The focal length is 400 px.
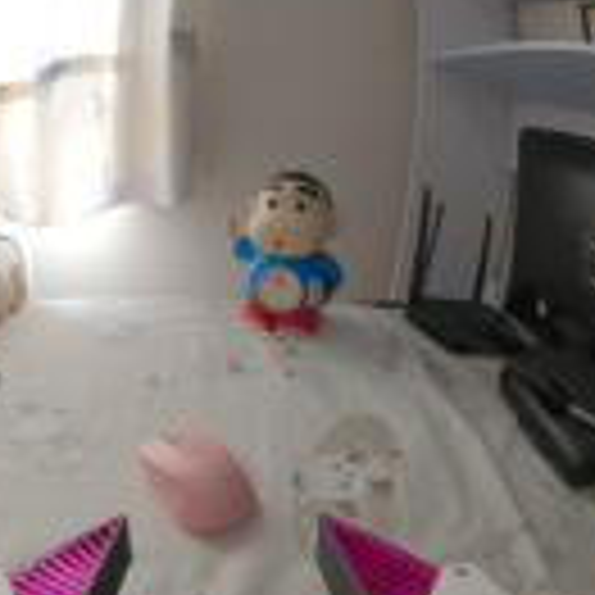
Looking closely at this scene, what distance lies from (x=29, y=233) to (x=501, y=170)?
1131 mm

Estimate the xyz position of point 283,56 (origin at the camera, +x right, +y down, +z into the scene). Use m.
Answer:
(-0.003, -0.525, 0.740)

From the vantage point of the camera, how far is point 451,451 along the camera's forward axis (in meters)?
0.371

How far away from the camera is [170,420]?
1.154 feet

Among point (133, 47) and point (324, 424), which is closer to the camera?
point (324, 424)

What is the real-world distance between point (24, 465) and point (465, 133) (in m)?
1.003

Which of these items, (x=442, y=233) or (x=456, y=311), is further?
(x=442, y=233)

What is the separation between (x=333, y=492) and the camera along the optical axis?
29.9 cm

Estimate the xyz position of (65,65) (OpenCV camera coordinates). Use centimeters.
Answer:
(-37.6, -44.6, 52.9)

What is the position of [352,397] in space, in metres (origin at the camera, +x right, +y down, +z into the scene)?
(0.063, 0.109, 0.436)

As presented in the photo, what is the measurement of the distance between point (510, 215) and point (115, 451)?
1.019 meters

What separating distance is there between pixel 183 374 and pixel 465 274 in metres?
0.775

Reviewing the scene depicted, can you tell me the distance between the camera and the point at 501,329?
0.647m

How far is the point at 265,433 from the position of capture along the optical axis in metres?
0.357

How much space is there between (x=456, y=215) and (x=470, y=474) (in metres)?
0.690

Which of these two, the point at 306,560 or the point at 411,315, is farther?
the point at 411,315

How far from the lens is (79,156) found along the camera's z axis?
0.610 m

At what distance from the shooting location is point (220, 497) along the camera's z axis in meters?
0.248

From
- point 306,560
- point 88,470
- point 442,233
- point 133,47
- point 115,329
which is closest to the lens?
point 306,560

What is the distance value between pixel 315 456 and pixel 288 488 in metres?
0.048

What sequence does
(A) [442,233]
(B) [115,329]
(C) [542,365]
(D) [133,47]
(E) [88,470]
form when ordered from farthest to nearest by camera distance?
(A) [442,233] > (D) [133,47] > (B) [115,329] > (C) [542,365] > (E) [88,470]

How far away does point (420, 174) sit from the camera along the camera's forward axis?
2.749 ft

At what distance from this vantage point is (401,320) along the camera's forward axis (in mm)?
686
